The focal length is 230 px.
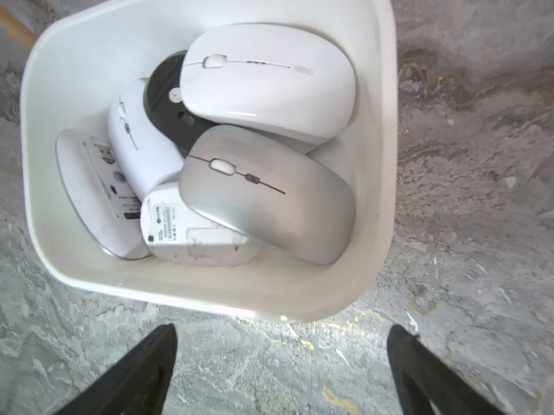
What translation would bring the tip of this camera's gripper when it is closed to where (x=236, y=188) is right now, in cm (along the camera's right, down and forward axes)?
(-2.5, -5.9, 3.4)

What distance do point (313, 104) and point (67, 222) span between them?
204 millimetres

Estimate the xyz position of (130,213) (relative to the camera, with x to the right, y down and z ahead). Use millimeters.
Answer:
(-116, 4, 187)

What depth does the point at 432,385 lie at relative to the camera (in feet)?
0.217

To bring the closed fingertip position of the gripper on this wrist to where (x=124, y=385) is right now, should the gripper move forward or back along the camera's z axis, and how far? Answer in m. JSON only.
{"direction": "back", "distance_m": 0.028}

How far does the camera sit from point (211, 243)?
16.3cm

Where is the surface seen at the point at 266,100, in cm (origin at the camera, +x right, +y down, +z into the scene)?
(-0.6, -5.6, 13.0)

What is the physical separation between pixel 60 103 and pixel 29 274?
0.736 feet

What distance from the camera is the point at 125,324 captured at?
241mm

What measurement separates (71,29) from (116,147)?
8.0cm

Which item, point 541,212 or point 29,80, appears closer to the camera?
point 541,212

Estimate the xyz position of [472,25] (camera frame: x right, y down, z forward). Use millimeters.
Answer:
(118, -102, 135)

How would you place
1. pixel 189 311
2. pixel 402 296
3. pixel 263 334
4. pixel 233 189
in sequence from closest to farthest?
pixel 233 189
pixel 402 296
pixel 263 334
pixel 189 311

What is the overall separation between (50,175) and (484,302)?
31.8 centimetres

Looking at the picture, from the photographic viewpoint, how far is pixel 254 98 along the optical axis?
13.2cm

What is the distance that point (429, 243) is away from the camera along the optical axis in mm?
149

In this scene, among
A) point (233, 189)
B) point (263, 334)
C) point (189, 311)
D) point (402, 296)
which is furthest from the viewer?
point (189, 311)

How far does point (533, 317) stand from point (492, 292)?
23mm

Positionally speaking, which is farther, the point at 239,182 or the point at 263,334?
the point at 263,334

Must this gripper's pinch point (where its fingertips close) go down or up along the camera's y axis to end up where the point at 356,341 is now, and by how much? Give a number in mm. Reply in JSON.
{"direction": "down", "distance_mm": 41}

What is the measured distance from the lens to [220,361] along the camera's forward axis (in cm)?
20.7

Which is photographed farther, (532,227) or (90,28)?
(90,28)

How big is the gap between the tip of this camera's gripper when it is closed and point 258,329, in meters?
0.108

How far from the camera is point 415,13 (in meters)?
0.145

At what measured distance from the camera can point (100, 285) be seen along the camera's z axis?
15.4 cm

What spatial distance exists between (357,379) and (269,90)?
0.633 feet

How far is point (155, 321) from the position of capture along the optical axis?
0.748 ft
